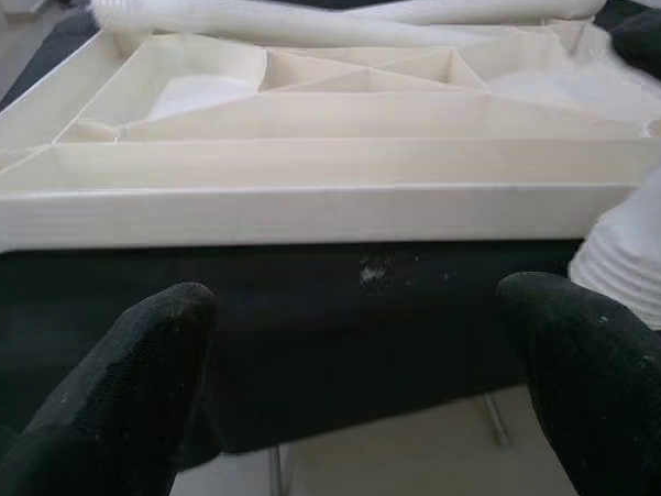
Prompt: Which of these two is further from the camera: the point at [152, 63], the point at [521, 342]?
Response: the point at [152, 63]

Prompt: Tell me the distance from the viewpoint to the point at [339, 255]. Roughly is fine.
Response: 19 centimeters

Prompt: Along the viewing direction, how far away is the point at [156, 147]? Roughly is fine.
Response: 19 centimeters

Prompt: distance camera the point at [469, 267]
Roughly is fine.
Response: 19 centimeters

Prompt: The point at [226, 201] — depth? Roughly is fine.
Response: 17 centimeters

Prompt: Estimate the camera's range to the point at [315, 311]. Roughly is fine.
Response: 18 centimeters

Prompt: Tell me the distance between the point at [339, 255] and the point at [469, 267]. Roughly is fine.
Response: 6 centimeters

